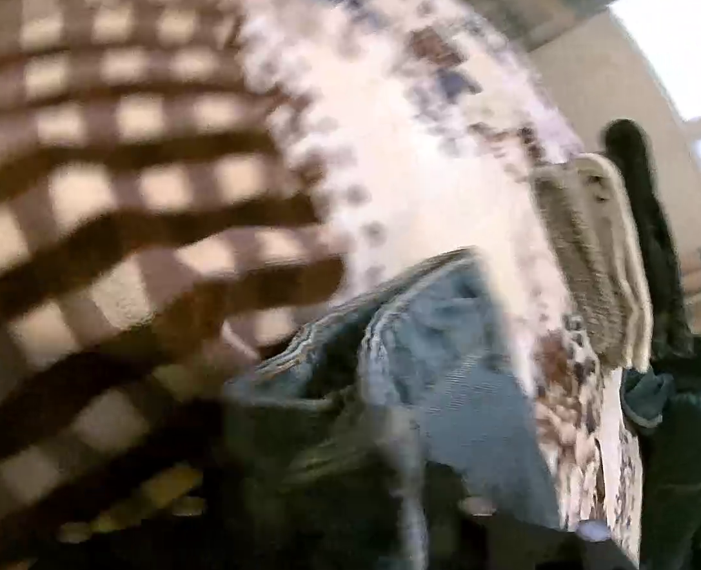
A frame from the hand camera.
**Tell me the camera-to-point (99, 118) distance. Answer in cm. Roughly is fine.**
about 12 centimetres

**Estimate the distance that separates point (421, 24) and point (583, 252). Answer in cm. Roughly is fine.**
about 40 centimetres

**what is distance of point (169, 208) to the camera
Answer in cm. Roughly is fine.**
about 13 centimetres

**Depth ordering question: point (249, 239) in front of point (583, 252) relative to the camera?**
yes

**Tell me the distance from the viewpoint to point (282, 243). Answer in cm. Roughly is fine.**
about 16 centimetres

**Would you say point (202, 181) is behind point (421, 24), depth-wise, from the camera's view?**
no

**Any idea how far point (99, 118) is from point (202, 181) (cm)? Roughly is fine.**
about 5 centimetres

